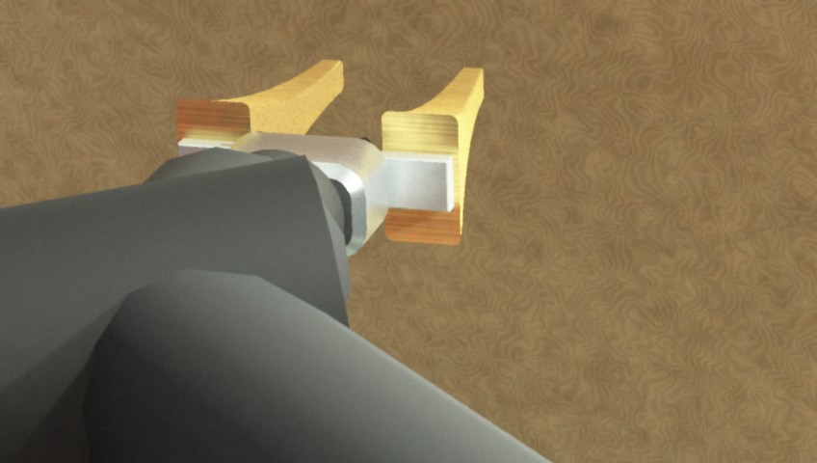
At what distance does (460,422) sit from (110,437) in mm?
112

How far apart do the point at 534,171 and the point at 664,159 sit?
6.0 centimetres

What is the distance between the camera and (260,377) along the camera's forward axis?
2.446ft

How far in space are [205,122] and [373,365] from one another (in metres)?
0.255

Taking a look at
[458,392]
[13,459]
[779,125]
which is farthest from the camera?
[458,392]

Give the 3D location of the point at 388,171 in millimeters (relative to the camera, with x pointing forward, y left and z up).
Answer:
(968, 6, 19)

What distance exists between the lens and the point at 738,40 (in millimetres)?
1109

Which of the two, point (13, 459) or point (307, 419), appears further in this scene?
point (13, 459)

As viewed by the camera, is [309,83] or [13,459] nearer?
[13,459]

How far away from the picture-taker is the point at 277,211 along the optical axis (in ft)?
2.677

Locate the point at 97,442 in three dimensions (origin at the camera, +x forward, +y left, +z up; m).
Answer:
(0.793, 0.078, -0.053)

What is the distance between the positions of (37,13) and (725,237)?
0.297 meters

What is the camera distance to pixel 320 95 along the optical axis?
1.051m

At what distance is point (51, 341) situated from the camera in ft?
2.614

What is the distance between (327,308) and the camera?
31.66 inches

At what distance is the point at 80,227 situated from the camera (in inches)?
32.06

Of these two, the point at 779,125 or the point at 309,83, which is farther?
the point at 779,125

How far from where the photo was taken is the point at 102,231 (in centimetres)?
81.3

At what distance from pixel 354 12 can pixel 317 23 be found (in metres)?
0.020

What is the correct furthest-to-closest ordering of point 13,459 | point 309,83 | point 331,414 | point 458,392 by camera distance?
point 458,392 → point 309,83 → point 13,459 → point 331,414

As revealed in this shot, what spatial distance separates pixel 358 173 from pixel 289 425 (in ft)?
0.744

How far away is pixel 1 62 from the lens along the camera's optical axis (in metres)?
1.307

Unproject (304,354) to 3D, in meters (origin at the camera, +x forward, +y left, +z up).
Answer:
(0.749, 0.025, -0.029)
